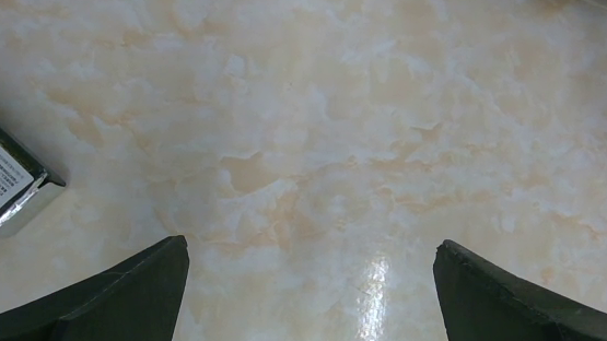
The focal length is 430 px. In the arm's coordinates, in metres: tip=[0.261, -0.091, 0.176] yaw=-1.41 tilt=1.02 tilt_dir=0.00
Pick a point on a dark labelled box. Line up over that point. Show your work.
Dark labelled box: at (1, 185)
Spot straight below the gripper: (255, 252)
Error right in the picture: about -0.146 m
Error up in the picture: about 0.037 m
Picture right, in the arm's axes = (cos(yaw), sin(yaw)) = (cos(-1.41), sin(-1.41)) = (0.160, -0.987)
Picture up, in the arm's axes = (-sin(yaw), cos(yaw)) = (0.987, 0.160)
Move = error right * picture right + error up * picture up = -0.146 * (0.160, -0.987) + 0.037 * (0.987, 0.160) = (0.013, 0.150) m
New position = tip + move = (0.261, -0.091) + (0.013, 0.150) = (0.274, 0.059) m
Length of the move = sqrt(0.013^2 + 0.150^2) = 0.151 m
Lined up before the move (within 0.02 m)? 0.151 >= 0.02, so no
